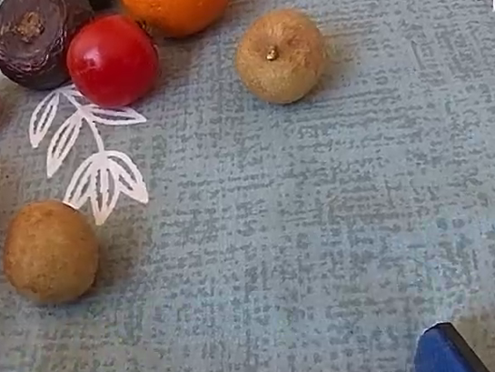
### With the wrist camera held in place, toward which side should the red tomato at (111, 55) be moved to centre it horizontally in the image?
right

### is a 0.051 metres opening between the fingers too small for the brown fruit at (51, 249)?
No.

### In terms of width, is the red tomato at (111, 55) larger than 0.04 metres?
No.

